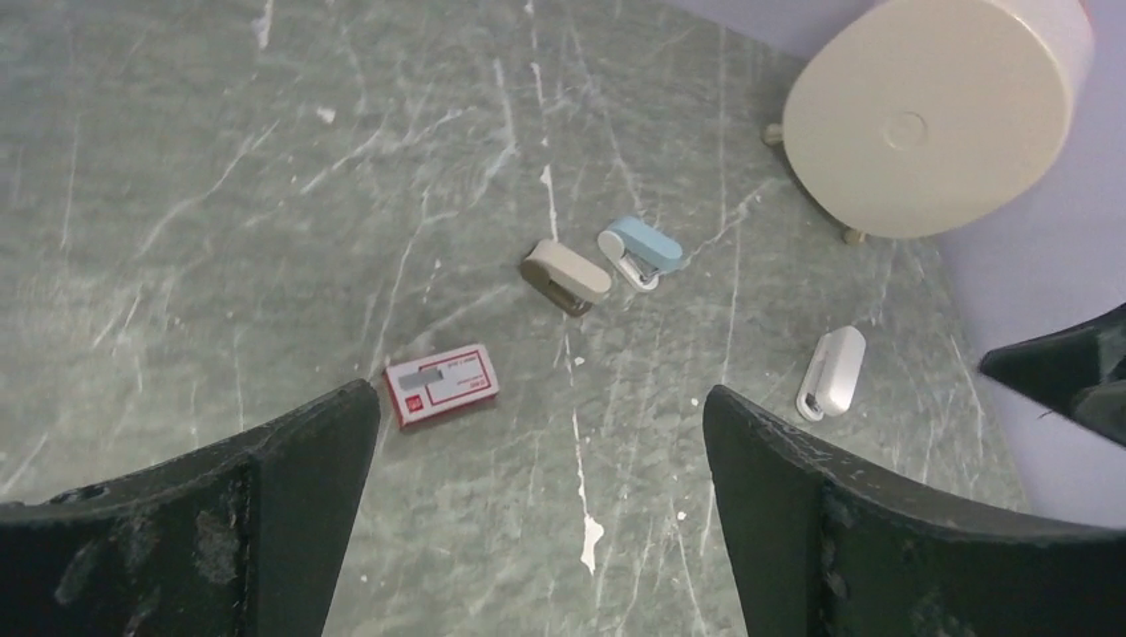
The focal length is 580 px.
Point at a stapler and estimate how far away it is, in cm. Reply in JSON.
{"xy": [643, 252], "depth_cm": 46.8}
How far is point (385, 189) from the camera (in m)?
0.418
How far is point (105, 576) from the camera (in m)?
0.060
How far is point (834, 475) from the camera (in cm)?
8.5
